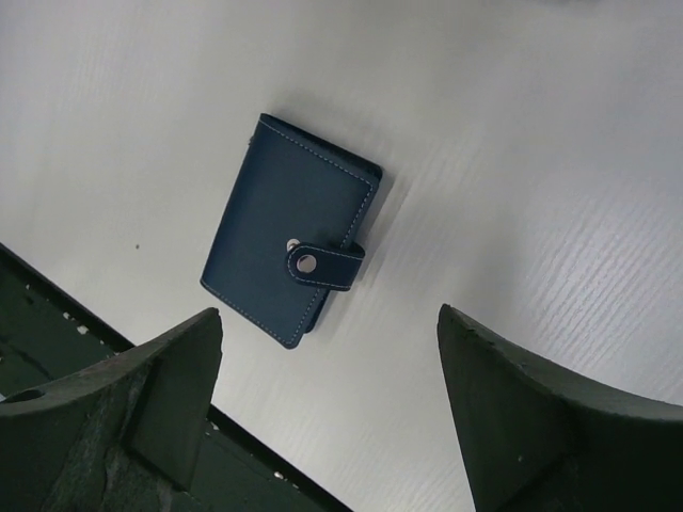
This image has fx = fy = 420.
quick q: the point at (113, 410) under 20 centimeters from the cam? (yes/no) yes
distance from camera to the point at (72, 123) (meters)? 0.284 meters
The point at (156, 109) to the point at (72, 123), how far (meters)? 0.076 meters
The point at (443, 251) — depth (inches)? 8.3 inches
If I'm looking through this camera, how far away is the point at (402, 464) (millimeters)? 242 millimeters
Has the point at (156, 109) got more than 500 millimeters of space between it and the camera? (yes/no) no
